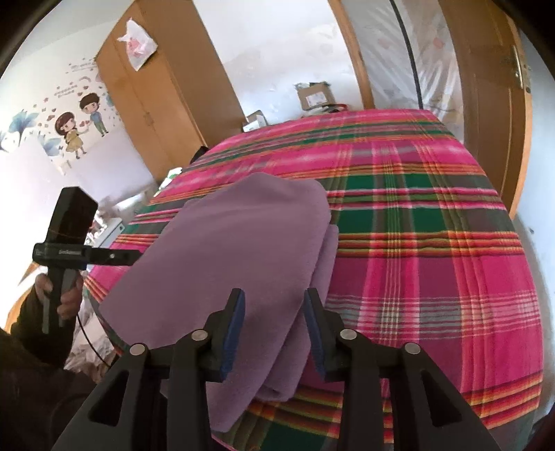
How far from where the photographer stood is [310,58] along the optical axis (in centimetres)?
104.6

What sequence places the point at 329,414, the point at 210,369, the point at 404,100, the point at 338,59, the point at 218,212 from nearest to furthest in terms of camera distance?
the point at 210,369
the point at 329,414
the point at 218,212
the point at 338,59
the point at 404,100

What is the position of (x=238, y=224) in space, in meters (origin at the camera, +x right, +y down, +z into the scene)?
(-0.035, -0.013, 0.197)

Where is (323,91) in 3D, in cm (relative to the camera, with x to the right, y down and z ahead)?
(29.6, -94.1, 110.7)

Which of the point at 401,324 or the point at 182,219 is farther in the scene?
the point at 182,219

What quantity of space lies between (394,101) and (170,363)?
1871mm

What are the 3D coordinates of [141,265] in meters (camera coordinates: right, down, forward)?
(-0.140, 0.028, 0.189)

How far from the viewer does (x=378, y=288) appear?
152mm

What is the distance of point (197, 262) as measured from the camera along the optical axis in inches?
6.89

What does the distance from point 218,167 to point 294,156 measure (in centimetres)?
22.6

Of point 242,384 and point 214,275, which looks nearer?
point 242,384

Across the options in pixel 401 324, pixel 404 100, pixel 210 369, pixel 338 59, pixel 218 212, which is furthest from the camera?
pixel 404 100

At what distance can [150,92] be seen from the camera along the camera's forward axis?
1013mm

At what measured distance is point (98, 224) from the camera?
110.2cm

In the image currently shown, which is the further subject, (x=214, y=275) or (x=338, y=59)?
(x=338, y=59)

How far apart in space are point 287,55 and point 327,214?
5.021ft

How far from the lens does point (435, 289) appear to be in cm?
13.0

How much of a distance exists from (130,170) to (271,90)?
134.9cm

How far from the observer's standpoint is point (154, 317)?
0.466ft

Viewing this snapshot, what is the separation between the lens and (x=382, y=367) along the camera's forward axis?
63 millimetres

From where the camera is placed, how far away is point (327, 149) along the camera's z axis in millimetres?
373

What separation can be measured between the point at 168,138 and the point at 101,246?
0.878m

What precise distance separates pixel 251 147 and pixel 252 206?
40.5 cm
